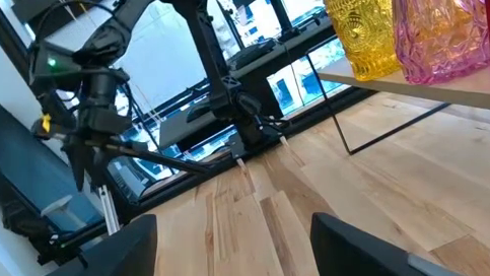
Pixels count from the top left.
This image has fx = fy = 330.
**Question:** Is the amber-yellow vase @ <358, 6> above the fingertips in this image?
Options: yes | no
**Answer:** yes

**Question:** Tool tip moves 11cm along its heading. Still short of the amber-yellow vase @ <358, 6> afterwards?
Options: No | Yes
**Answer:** Yes

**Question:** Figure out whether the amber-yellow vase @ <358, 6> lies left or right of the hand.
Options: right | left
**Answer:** right

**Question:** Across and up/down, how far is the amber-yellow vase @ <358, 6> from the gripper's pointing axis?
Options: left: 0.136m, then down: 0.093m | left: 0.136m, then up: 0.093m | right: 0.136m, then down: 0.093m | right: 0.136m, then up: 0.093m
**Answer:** right: 0.136m, then up: 0.093m

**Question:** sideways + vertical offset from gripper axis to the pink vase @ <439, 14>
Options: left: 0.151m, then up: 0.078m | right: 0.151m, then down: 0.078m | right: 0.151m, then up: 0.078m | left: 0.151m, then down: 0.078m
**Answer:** right: 0.151m, then up: 0.078m

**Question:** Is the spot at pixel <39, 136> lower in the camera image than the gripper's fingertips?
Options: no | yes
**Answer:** no

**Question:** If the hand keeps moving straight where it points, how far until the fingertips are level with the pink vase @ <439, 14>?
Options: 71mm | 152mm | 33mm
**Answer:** 152mm

